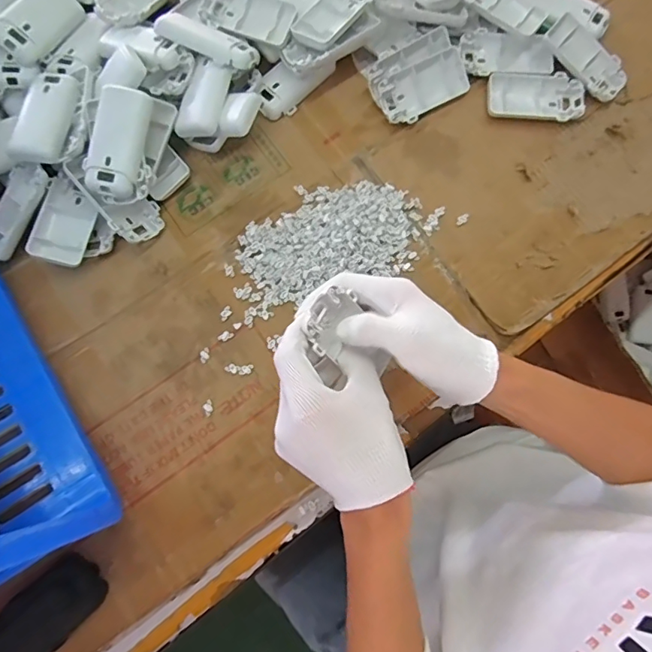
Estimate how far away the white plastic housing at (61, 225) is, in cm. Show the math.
Opposite edges: (62, 170), (30, 255)
Actual size ≈ 8.5 cm
Apparent size = √((62 − 30)² + (255 − 170)²) = 91 px
Focal length ≈ 480 px
Depth = focal length × actual size ÷ apparent size = 480 × 8.5 ÷ 91 = 44.8 cm
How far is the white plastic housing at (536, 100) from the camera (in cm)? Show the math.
Opposite edges: (487, 97), (584, 97)
Actual size ≈ 10.0 cm
Apparent size = 584 − 487 = 97 px
Depth = focal length × actual size ÷ apparent size = 480 × 10.0 ÷ 97 = 49.5 cm
